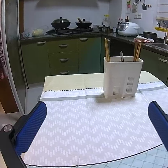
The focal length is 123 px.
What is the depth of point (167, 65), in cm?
97.9
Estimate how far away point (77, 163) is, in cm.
22.8
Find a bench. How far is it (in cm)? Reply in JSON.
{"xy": [78, 163], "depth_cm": 22.7}
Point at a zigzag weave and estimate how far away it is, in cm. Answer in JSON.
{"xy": [90, 129], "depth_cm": 33.6}
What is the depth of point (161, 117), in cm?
8.1
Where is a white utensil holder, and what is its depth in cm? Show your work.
Position in the image: (122, 77)
Edge pixels: (103, 77), (139, 77)
Apparent size = 139 - 103 = 36 px
Actual size ≈ 14.2 cm
Distance from the camera = focal length × actual size / apparent size = 123 × 14.2 / 36 = 48.5 cm
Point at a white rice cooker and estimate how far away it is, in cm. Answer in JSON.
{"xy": [127, 29], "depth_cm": 165.0}
